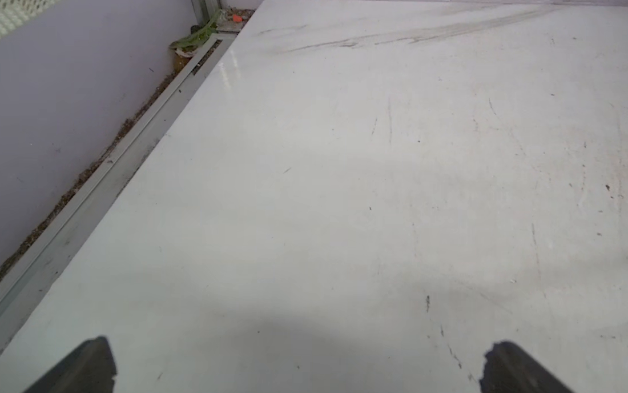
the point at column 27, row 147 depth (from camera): 282mm
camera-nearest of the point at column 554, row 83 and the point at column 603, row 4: The point at column 554, row 83
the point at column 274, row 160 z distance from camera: 273mm
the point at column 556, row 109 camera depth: 275mm
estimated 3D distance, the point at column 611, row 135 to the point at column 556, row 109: 36mm
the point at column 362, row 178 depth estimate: 255mm
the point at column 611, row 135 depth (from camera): 256mm
